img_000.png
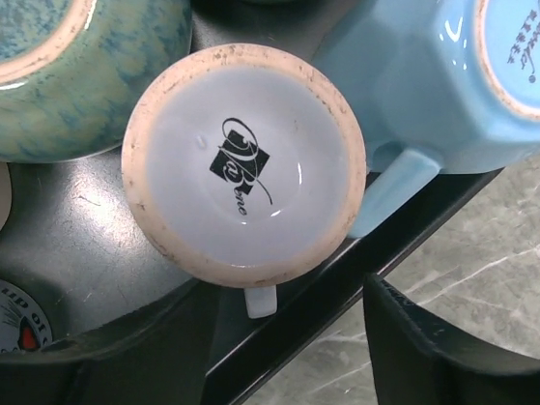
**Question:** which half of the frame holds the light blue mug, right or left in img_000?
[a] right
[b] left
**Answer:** [a]

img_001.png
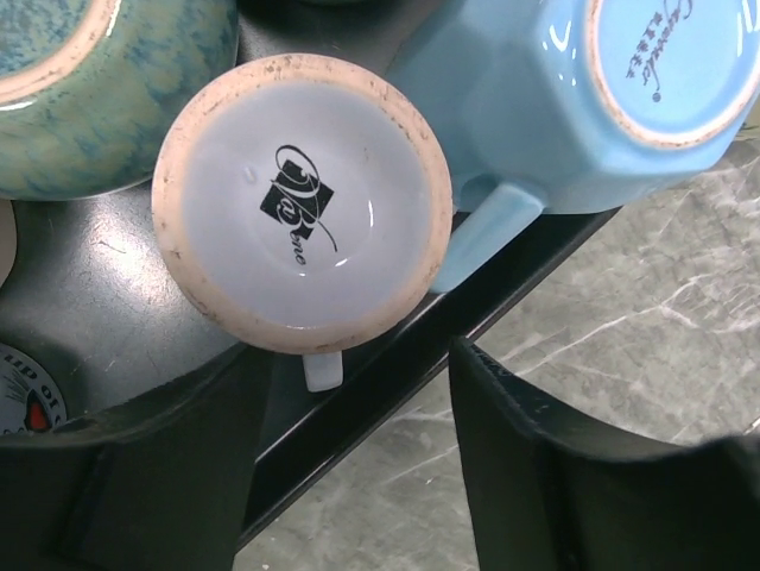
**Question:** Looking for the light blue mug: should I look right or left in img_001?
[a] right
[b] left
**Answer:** [a]

